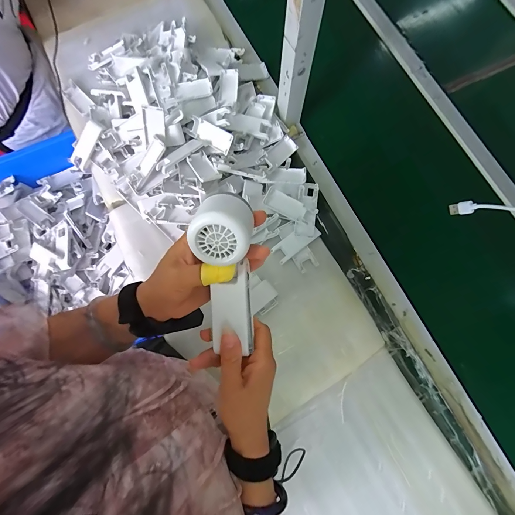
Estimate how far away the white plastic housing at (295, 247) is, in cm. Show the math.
Edge pixels: (280, 262), (320, 232)
Physical span: about 9.9 cm
Span in the image = sqrt((320 - 280)^2 + (262 - 232)^2) = 50 px
Focal length: about 290 px
Distance from the camera = focal length * physical span / span in the image = 290 * 9.9 / 50 = 57.4 cm
